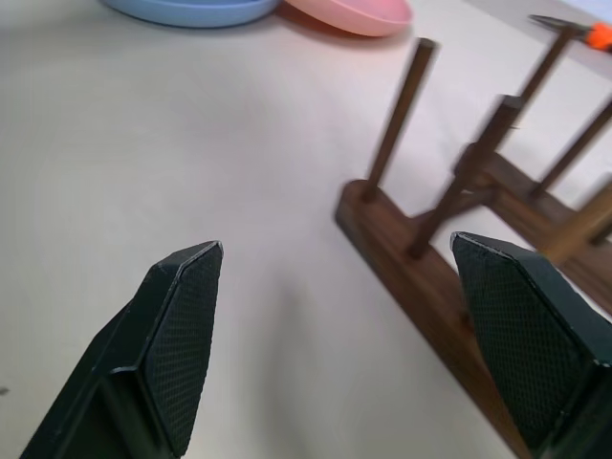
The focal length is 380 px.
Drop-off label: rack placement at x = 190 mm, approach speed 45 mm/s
**Question:** Is the surface at (181, 50) farther from the camera than the rack at (430, 277), or is it the other way around?
**Answer:** the surface at (181, 50)

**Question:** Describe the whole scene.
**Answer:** Two dark, textured gripper fingers reach in from the bottom of the view over a pale tabletop. A brown wooden rack with upright pegs is on the right, and part of a blue dish and a pink dish can be seen at the top. Near the top right corner is a partly visible item with orange and dark parts.

**Question:** Please determine how far apart the surface at (251, 46) and the rack at (430, 277) are. (in m)
**Answer:** 0.221 metres

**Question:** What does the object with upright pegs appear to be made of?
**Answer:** Dark brown wood

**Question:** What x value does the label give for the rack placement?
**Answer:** The label gives an x value of 190 mm.

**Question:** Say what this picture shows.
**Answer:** A brown wooden rack with upright pegs stands on a pale surface, with blue and pink dishes behind it and two dark gripper fingers in the foreground.

